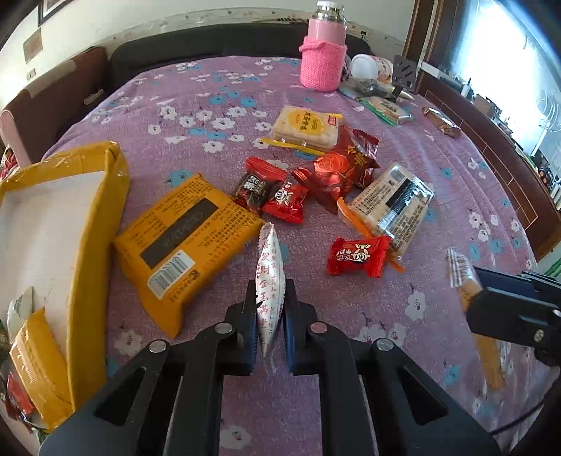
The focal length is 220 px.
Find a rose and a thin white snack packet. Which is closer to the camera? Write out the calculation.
Rose: at (331, 179), depth ≈ 16.5 cm
Thin white snack packet: at (269, 277), depth ≈ 10.0 cm
Depths: 10.0 < 16.5
Closer: thin white snack packet
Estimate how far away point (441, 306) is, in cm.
12.9
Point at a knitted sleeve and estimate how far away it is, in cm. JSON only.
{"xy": [323, 60], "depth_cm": 28.1}
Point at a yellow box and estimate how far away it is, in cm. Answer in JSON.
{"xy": [102, 210], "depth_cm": 11.5}
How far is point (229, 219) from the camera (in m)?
0.136
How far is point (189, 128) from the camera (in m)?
0.226
